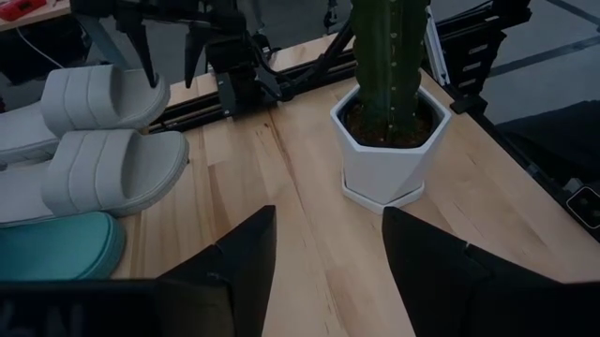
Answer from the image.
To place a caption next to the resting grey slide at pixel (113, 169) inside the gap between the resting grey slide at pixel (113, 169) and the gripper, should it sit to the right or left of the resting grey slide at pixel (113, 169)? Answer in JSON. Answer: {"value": "right"}
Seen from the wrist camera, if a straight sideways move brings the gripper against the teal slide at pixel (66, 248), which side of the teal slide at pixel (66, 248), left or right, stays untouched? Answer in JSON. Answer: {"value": "left"}
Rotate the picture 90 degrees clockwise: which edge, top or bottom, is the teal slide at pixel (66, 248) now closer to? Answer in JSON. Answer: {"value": "top"}
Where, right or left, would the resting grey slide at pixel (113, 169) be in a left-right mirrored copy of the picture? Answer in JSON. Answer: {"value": "right"}
